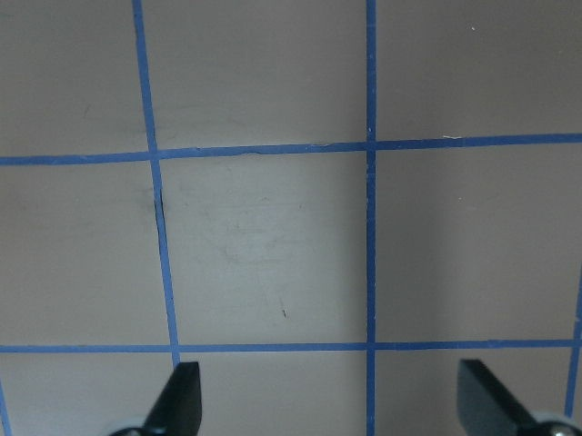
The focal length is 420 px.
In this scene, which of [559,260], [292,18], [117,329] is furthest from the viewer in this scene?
[117,329]

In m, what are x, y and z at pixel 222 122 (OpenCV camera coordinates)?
(-0.079, -0.103, 0.456)

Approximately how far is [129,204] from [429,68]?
360 mm

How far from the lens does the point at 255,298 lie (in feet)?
1.633

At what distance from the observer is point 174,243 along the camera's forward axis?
488 millimetres

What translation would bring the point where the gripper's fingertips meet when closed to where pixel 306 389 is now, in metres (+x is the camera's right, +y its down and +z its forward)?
(0.003, 0.155, 0.360)

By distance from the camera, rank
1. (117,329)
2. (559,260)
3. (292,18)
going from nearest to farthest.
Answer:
(292,18)
(559,260)
(117,329)

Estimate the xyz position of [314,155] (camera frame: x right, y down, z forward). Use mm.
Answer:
(21, -67, 459)

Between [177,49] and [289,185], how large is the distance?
0.185m

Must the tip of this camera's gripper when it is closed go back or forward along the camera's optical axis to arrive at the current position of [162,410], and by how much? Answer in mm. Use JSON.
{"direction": "back", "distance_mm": 46}

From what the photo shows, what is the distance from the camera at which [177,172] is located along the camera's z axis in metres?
0.470

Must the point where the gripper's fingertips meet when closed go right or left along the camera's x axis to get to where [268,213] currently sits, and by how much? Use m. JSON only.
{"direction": "left", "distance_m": 0.041}

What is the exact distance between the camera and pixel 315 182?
18.31 inches

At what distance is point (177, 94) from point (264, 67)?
0.319ft

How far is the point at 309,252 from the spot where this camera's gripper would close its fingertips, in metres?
0.323

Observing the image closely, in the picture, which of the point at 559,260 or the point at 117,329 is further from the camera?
the point at 117,329

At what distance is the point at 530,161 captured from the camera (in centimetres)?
44.9

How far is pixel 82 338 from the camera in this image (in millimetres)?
520

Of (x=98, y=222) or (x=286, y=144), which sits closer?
(x=286, y=144)

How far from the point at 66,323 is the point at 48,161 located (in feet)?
0.654

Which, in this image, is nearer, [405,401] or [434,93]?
[434,93]

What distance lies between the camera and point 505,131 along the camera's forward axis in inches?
17.49

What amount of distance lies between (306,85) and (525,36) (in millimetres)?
225

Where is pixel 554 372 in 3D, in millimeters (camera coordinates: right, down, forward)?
(310, 186, 500)

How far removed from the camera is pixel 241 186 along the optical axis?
18.51 inches

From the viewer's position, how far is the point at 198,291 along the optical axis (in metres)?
0.499

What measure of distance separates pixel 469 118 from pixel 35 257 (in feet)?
1.705
